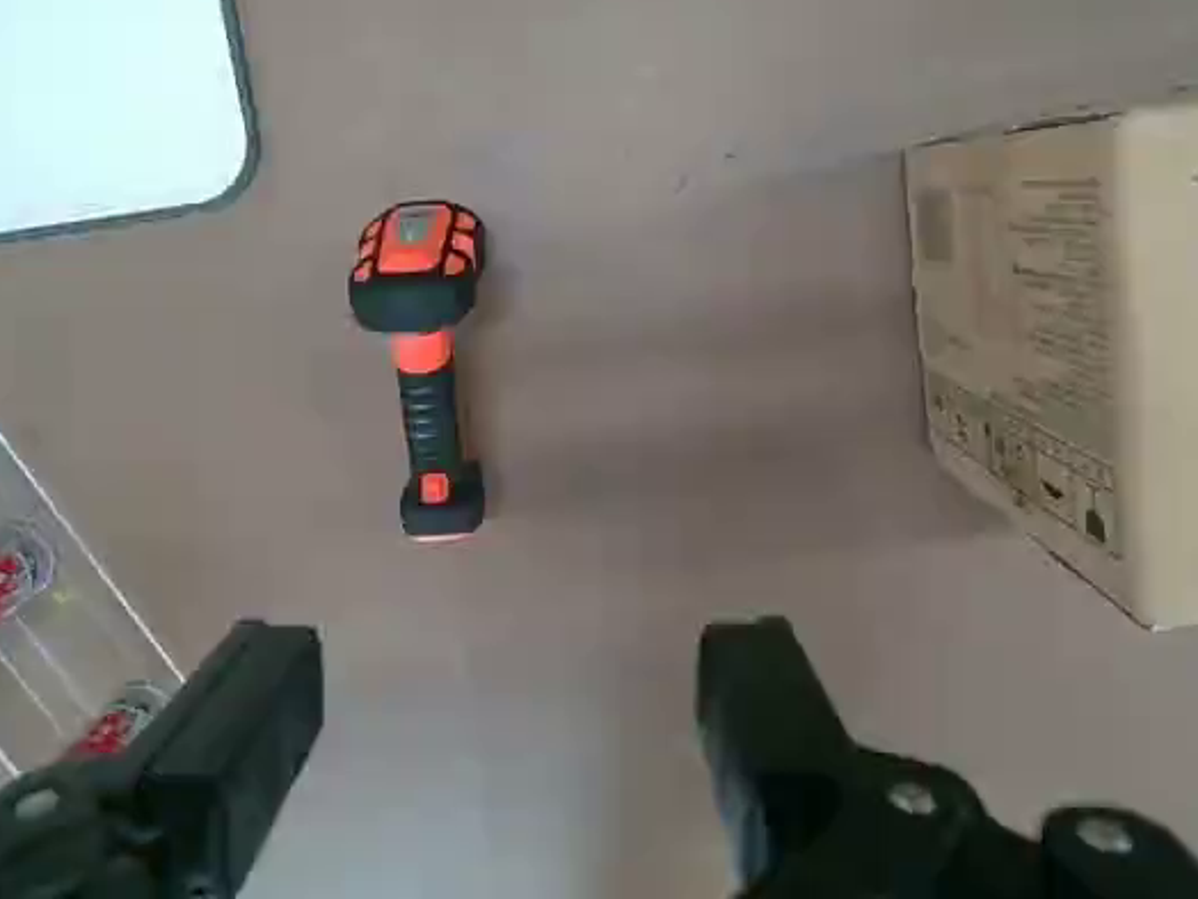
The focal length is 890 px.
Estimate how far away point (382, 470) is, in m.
0.586
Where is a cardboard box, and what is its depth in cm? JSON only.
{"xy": [1105, 259], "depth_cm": 33.5}
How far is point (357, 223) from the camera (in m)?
0.557
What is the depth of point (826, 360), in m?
0.565
